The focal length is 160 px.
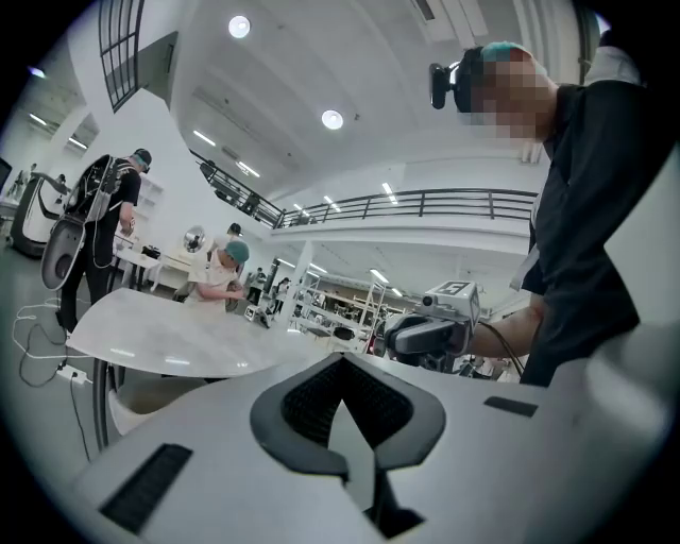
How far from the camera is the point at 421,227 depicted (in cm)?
243.7

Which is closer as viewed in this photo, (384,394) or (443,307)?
(384,394)

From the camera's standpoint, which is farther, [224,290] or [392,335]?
[224,290]

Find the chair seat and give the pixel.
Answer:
(149,394)

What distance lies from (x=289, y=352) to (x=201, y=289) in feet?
2.736

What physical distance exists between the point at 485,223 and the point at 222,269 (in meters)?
3.209

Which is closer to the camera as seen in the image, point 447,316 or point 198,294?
point 447,316

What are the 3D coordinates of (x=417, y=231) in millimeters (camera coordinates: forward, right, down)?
(2509, 1275, -702)

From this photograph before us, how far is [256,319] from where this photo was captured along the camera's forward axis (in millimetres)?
968

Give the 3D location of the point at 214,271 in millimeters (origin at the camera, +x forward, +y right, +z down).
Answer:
(1039, -973, -9)

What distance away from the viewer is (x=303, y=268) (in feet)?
12.619

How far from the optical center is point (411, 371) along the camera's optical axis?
2.82 inches

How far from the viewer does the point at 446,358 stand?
0.191 meters

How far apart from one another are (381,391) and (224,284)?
4.578 ft

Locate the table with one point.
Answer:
(181, 335)

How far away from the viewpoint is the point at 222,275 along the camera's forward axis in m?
1.086

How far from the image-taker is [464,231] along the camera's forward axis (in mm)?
2038

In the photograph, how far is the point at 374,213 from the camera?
338.0 centimetres

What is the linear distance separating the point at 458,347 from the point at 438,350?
35mm
